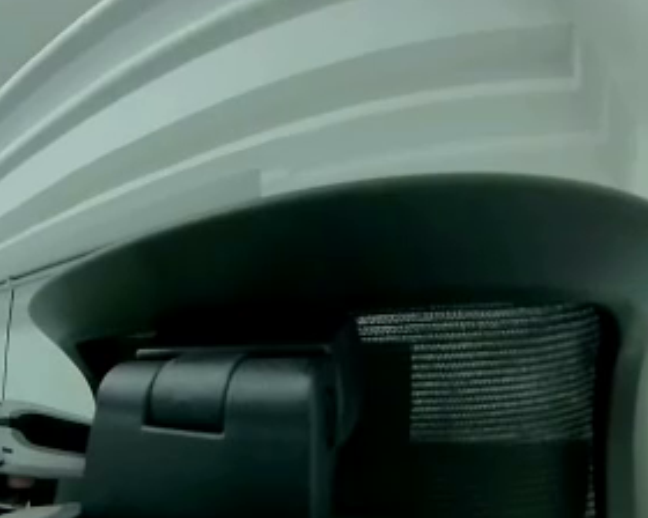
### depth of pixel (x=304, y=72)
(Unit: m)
The depth is 1.028 m.

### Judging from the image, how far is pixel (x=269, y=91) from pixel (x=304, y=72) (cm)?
About 11.7 cm apart.

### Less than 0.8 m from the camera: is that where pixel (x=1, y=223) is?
No.

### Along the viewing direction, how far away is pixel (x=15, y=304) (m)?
Roughly 1.504 m from the viewpoint.

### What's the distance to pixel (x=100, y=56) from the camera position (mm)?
Depth: 866 mm.

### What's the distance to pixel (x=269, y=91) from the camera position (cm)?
About 106.4 cm.

